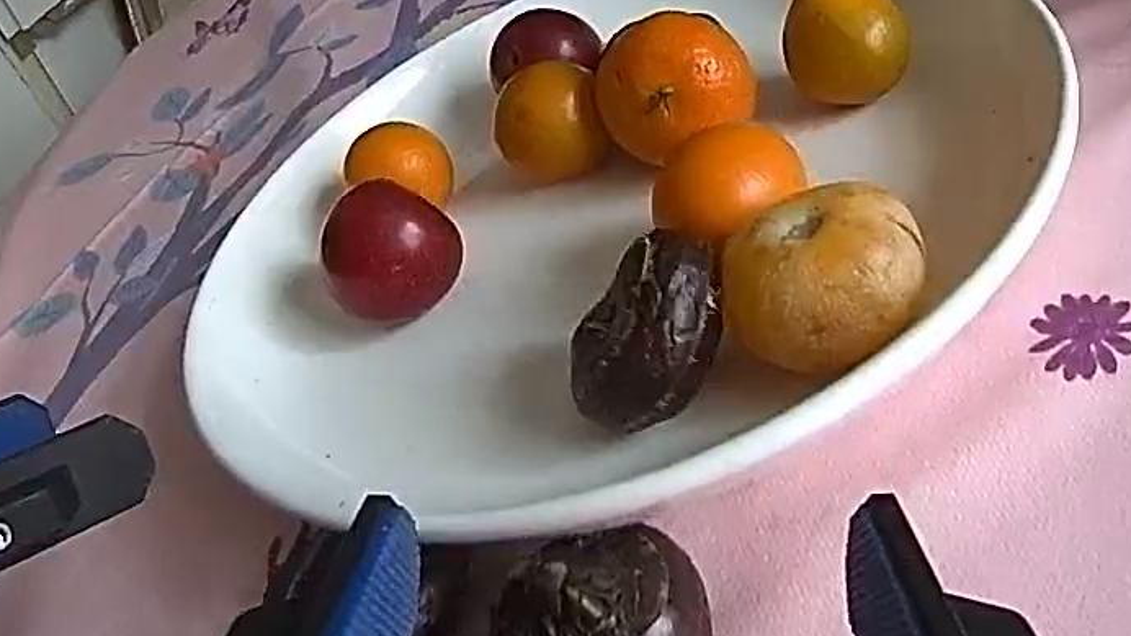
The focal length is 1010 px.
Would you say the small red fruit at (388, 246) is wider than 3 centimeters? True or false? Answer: True
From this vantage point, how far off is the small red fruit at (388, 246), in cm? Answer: Approx. 26.7 centimeters
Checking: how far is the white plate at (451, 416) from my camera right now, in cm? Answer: Approx. 24.9 centimeters
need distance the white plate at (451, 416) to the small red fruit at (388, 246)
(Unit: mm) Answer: Approx. 51 millimeters
